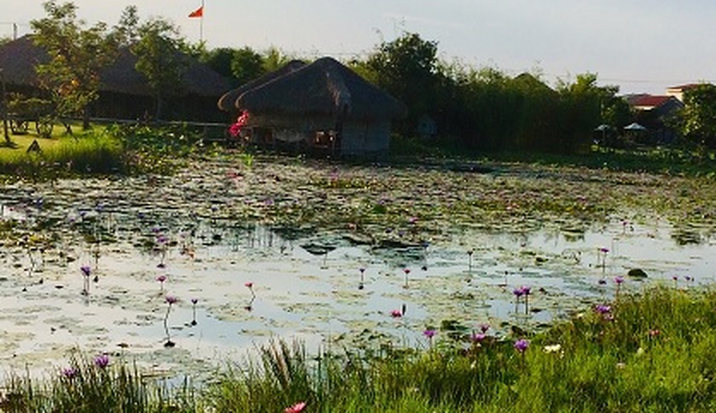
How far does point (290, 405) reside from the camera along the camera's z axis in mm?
4463

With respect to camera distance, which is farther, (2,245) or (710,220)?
(710,220)

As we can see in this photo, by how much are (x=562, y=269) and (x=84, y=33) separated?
26.9 m

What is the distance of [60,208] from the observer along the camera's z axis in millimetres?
12353

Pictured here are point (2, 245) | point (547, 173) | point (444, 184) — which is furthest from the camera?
point (547, 173)

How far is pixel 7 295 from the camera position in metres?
7.20

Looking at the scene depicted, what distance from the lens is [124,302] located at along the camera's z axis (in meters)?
7.18

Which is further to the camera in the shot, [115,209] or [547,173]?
[547,173]

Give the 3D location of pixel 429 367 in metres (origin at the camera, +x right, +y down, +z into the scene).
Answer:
(0.39, 0.88, 5.12)

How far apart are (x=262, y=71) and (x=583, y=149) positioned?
15.8 metres

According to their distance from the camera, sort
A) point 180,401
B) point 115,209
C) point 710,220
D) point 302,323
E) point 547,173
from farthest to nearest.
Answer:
1. point 547,173
2. point 710,220
3. point 115,209
4. point 302,323
5. point 180,401

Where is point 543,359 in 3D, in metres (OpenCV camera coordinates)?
(1.03, 0.84, 5.13)

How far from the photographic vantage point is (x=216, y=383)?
518cm

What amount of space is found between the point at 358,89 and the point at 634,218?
17.9m

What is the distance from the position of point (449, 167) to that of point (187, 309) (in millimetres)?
20537

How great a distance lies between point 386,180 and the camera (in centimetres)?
2027

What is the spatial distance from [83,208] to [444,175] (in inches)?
474

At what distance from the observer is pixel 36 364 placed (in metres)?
5.43

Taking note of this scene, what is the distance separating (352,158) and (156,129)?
7.04m

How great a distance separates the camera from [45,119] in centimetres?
2789

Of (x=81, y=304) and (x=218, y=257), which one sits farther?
(x=218, y=257)

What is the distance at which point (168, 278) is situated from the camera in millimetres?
8242

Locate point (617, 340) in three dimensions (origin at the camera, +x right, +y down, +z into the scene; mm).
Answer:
(1696, 874, 6046)
